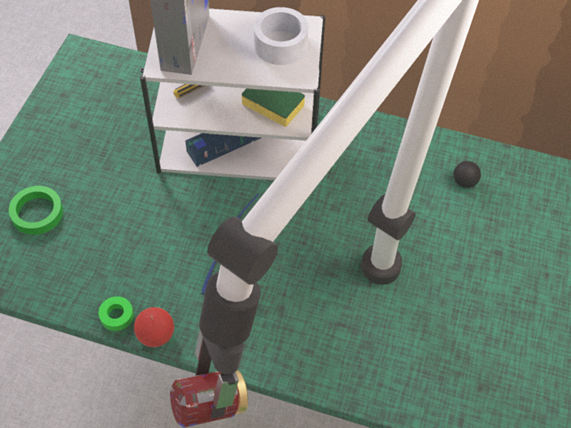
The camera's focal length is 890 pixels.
point-to-point distance the spot at (490,38)–the sponge at (274,103):
0.7 m.
the sponge at (274,103) or the spot at (490,38) in front:
The sponge at (274,103).
the spot at (250,1) to the spot at (253,309) straight line:
1.3 m.
greater camera distance (the spot at (253,309), the spot at (17,6)):
The spot at (17,6).
the spot at (339,268) camera distance:
1.7 m.
the spot at (198,287) distance from viewpoint:
1.7 m.
lens-to-spot at (250,1) distance:
2.3 m.
the spot at (264,94) depth:
1.8 m.
